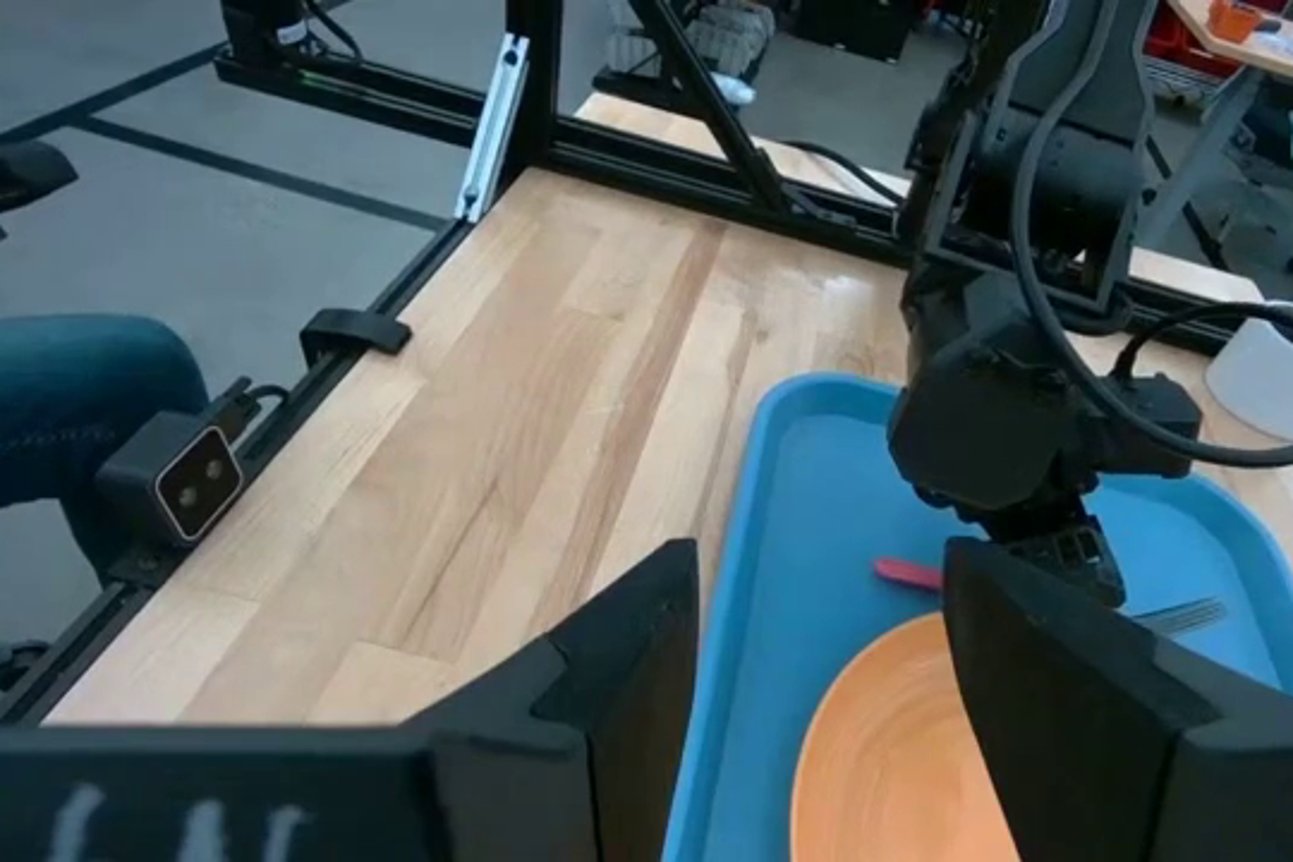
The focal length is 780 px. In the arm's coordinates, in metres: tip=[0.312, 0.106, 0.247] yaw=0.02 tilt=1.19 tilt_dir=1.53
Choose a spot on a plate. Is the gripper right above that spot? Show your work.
Plate: at (896, 800)
Spot straight below the gripper: below the picture
Offset right in the picture ≈ 0.096 m
Offset up in the picture ≈ 0.072 m
Picture right, in the arm's axes = (cos(yaw), sin(yaw)) = (cos(0.02), sin(0.02)) = (1.000, 0.020)
Picture up, in the arm's axes = (-sin(yaw), cos(yaw)) = (-0.020, 1.000)
Move = offset right × picture right + offset up × picture up = 0.096 × (1.000, 0.020) + 0.072 × (-0.020, 1.000) = (0.095, 0.074) m
New position = tip + move = (0.312, 0.106) + (0.095, 0.074) = (0.407, 0.180) m
Length of the move = √(0.095² + 0.074²) = 0.120 m
Lined up (within 0.02 m)? 0.120 ≥ 0.02, so no
